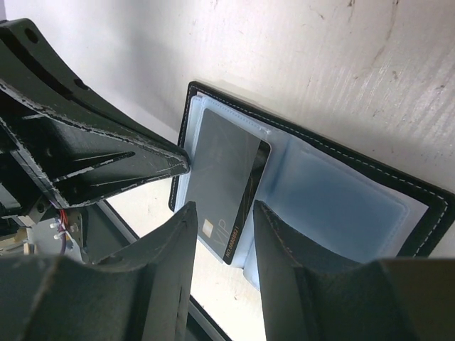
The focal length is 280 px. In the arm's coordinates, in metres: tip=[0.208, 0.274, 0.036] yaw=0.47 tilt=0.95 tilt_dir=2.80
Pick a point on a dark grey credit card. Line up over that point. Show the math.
Dark grey credit card: pixel (224, 163)
Going straight down, the gripper lands at: (248, 198)
Error right in the image ~ -0.019 m
Error up in the image ~ 0.018 m
Image right, in the arm's axes = (cos(yaw), sin(yaw)) = (cos(0.47), sin(0.47)) = (0.892, 0.453)
Image up, in the arm's axes = (-sin(yaw), cos(yaw)) = (-0.453, 0.892)
Move = error right * image right + error up * image up = -0.019 * (0.892, 0.453) + 0.018 * (-0.453, 0.892) = (-0.025, 0.007) m
Goal = tip + move = (0.208, 0.274) + (-0.025, 0.007) = (0.183, 0.281) m
Distance to move = sqrt((-0.025)**2 + 0.007**2) = 0.026 m
Lined up before moving (within 0.02 m)? 0.026 >= 0.02, so no
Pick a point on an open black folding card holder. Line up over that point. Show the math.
Open black folding card holder: pixel (341, 206)
Going straight down, the gripper lands at: (248, 198)
Error right in the image ~ 0.051 m
Error up in the image ~ 0.006 m (measured in the arm's xy plane; from this camera angle, the point appears below the landing spot)
Image right, in the arm's axes = (cos(yaw), sin(yaw)) = (cos(0.47), sin(0.47)) = (0.892, 0.453)
Image up, in the arm's axes = (-sin(yaw), cos(yaw)) = (-0.453, 0.892)
Move = error right * image right + error up * image up = 0.051 * (0.892, 0.453) + 0.006 * (-0.453, 0.892) = (0.043, 0.028) m
Goal = tip + move = (0.208, 0.274) + (0.043, 0.028) = (0.251, 0.302) m
Distance to move = sqrt(0.043**2 + 0.028**2) = 0.051 m
Lined up before moving (within 0.02 m)? 0.051 >= 0.02, so no
